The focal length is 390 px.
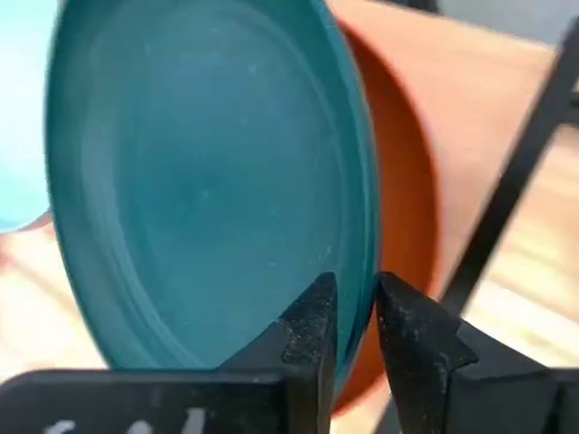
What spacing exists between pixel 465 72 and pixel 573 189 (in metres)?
0.124

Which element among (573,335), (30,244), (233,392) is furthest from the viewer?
(30,244)

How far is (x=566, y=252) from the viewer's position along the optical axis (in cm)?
28.3

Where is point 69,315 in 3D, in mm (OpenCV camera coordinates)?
(-289, 130, 539)

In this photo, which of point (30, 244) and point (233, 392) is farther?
point (30, 244)

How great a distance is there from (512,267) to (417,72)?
0.587 ft

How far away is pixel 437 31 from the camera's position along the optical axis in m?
0.313

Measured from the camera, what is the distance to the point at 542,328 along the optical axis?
0.962 ft

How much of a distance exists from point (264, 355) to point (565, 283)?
31.3 centimetres

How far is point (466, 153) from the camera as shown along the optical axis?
31.2 centimetres

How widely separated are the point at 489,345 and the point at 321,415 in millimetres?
31

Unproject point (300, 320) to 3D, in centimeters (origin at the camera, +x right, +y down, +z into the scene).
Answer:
(0.2, 2.0, 7.5)

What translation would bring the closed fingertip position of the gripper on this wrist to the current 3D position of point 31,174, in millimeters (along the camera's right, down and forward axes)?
(-205, -50, 189)

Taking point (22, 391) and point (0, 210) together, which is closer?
point (22, 391)

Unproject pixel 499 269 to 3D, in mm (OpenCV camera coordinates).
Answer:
(172, 43, 305)

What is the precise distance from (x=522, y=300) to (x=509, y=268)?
0.092 feet

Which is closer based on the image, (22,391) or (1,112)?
(22,391)

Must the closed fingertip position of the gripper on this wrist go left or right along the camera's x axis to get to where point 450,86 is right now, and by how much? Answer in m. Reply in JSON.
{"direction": "right", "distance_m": 0.114}

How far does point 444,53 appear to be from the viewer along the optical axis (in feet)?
1.024

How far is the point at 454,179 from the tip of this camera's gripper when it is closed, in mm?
245

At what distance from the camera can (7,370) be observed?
604 millimetres

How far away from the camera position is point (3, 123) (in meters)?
0.309

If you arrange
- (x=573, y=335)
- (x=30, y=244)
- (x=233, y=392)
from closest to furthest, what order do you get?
(x=233, y=392) → (x=573, y=335) → (x=30, y=244)

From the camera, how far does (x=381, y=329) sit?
9.5 centimetres

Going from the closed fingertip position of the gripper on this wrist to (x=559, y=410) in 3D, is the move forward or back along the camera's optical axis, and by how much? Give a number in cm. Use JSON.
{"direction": "back", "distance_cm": 7.4}

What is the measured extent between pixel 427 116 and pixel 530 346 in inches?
8.14

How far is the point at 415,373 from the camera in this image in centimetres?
7.1
